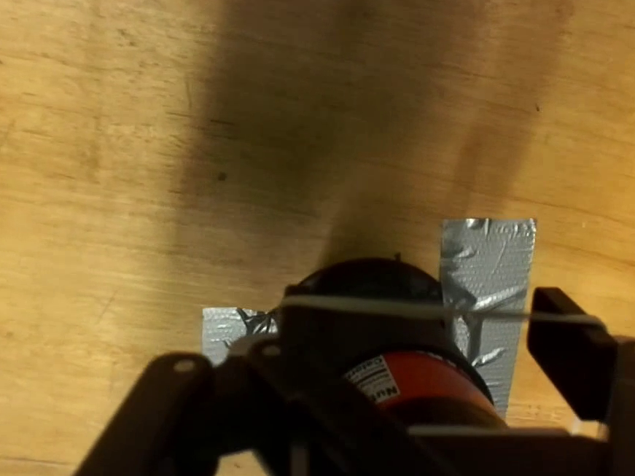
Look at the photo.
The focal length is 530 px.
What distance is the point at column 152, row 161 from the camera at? 24.1 cm.
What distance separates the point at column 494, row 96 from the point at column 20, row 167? 21.5 cm.
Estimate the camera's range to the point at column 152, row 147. 23.9 cm.
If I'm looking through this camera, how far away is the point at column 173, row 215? 24.8 cm.
